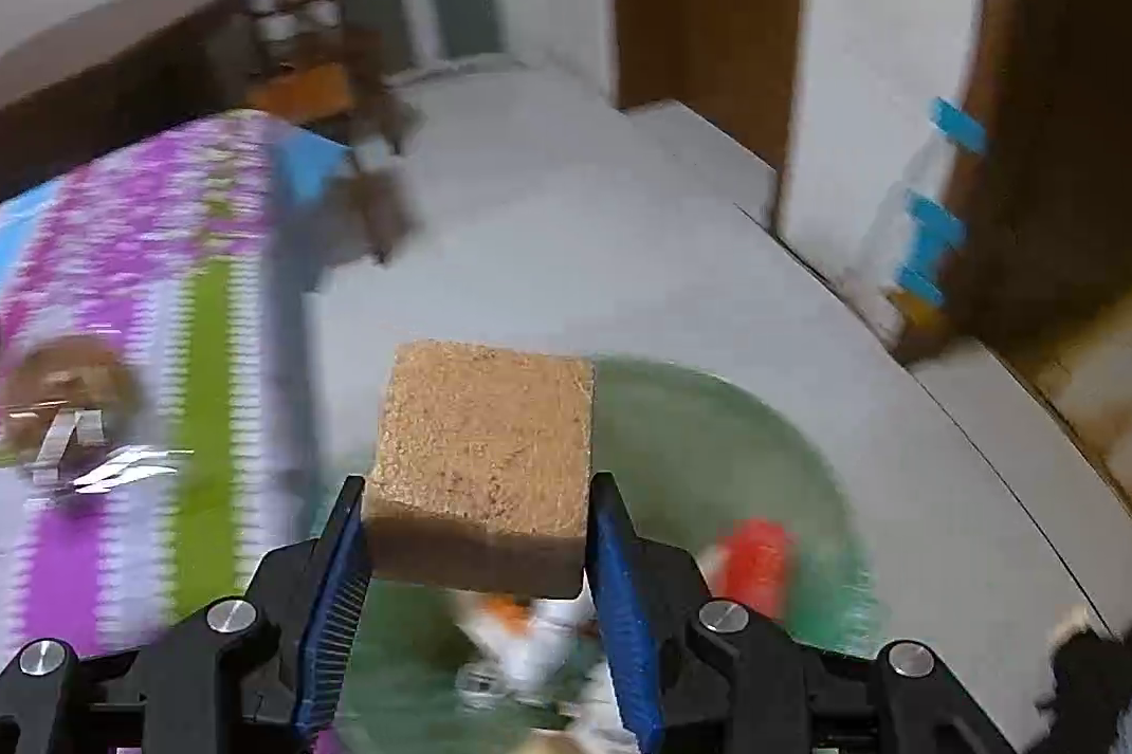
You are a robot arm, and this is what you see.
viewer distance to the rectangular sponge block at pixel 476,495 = 0.108 m.
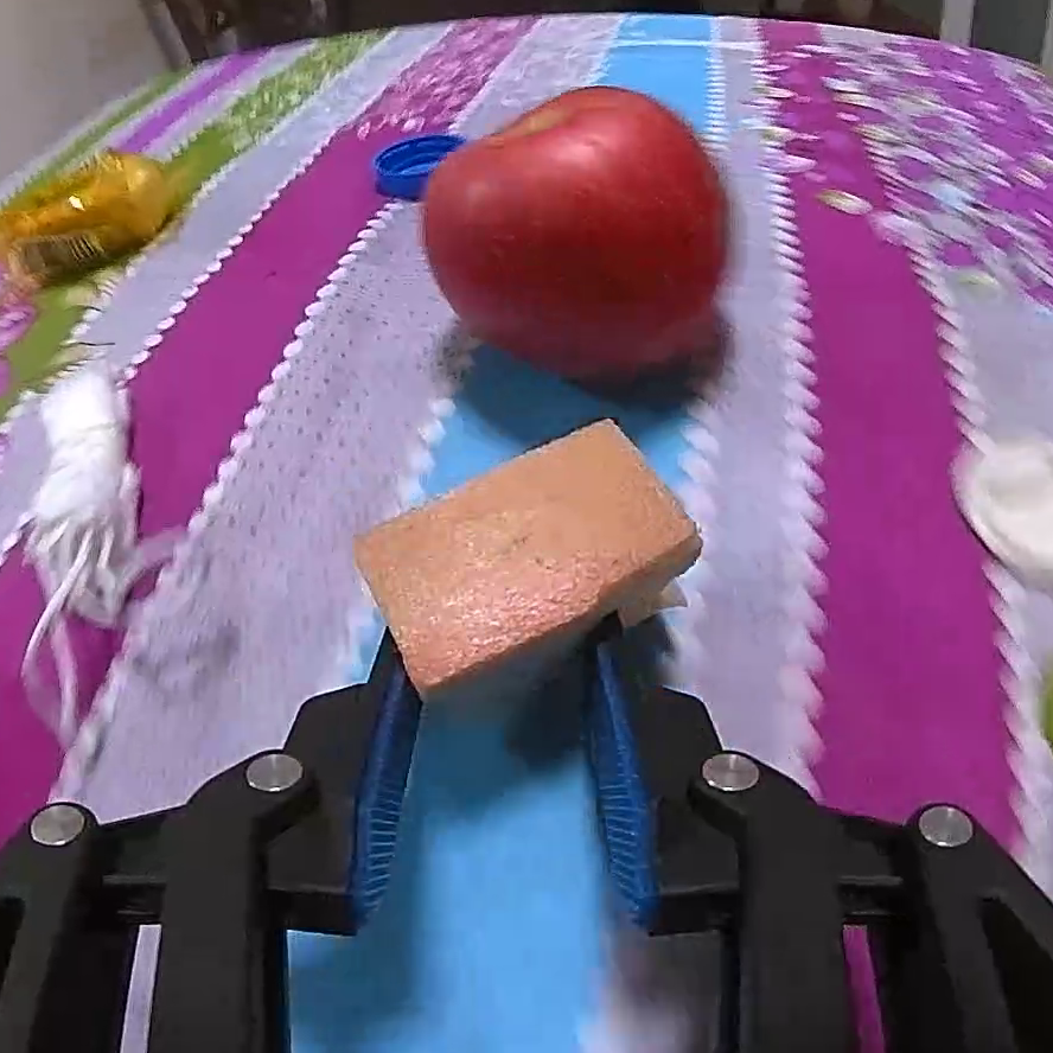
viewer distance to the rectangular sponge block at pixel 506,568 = 0.103 m.
